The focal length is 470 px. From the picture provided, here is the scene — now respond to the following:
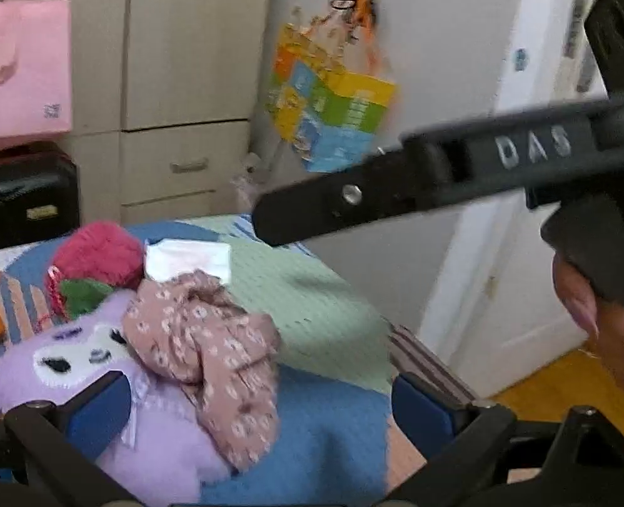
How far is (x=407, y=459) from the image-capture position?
20.4cm

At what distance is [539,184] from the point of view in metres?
0.101

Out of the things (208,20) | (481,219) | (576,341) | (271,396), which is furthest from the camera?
(576,341)

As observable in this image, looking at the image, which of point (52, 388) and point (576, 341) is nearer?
point (52, 388)

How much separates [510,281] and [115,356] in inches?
33.17

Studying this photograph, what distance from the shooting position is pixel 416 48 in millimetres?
722

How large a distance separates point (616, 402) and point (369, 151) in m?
1.209

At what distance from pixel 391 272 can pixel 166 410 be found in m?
0.745

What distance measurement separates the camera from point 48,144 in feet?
2.510

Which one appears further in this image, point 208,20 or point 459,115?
point 208,20

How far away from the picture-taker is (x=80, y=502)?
0.183 feet

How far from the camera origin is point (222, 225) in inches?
14.48

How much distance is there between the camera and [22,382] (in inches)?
5.82

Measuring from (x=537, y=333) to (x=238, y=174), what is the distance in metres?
0.881

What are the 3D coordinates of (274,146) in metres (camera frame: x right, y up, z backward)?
(-0.091, 0.267, -1.139)

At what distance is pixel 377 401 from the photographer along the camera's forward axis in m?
0.233

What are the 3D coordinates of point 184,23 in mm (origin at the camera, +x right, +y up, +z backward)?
(-268, 514, -917)

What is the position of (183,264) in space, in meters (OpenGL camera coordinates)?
(-0.059, -0.005, -0.209)

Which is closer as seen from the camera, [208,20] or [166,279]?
[166,279]

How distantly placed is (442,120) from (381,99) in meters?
0.116

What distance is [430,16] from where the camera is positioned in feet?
2.246

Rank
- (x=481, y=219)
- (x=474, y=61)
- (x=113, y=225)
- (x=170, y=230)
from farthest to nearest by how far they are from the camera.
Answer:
(x=481, y=219), (x=474, y=61), (x=170, y=230), (x=113, y=225)

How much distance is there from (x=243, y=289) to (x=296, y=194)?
161 millimetres
